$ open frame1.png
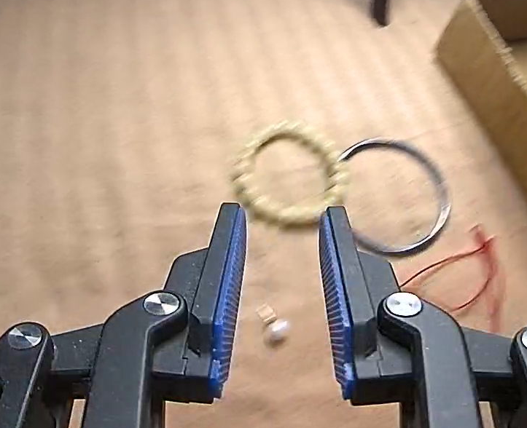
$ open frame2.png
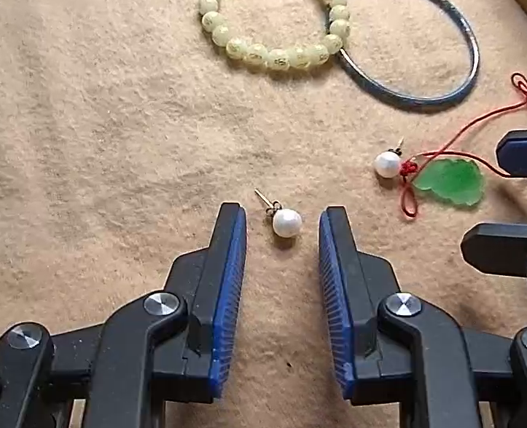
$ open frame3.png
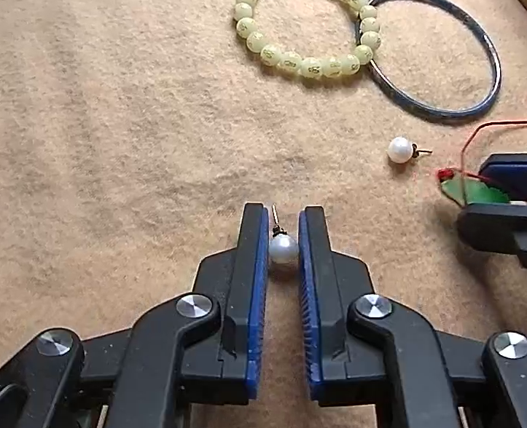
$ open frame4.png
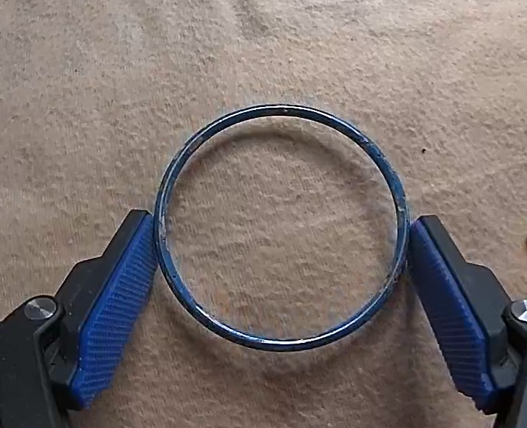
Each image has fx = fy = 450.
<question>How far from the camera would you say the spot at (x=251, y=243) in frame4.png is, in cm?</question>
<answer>12.7 cm.</answer>
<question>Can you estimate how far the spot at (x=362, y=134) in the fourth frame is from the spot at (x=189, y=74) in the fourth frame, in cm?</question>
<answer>6.0 cm.</answer>
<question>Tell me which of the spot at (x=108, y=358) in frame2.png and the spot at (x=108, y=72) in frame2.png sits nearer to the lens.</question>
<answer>The spot at (x=108, y=358) in frame2.png.</answer>
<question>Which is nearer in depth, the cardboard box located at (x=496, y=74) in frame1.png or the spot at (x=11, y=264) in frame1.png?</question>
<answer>The spot at (x=11, y=264) in frame1.png.</answer>
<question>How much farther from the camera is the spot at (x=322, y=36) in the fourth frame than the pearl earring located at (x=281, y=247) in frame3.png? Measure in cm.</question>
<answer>2.2 cm.</answer>
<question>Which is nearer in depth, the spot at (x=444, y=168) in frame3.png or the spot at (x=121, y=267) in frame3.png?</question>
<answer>The spot at (x=121, y=267) in frame3.png.</answer>
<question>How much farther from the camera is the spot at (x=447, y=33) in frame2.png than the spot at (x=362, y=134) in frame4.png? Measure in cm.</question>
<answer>4.4 cm.</answer>
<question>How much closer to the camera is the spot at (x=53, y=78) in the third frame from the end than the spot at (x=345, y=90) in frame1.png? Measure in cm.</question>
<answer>13.8 cm.</answer>
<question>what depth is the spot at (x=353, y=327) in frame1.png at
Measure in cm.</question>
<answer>8.1 cm.</answer>
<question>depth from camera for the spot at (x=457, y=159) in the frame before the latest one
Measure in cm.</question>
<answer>15.7 cm.</answer>
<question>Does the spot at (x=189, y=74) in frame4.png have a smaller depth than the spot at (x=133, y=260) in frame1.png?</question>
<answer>Yes.</answer>
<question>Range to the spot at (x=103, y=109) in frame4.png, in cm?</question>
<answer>13.5 cm.</answer>
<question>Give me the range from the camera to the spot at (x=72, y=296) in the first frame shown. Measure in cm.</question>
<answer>20.0 cm.</answer>
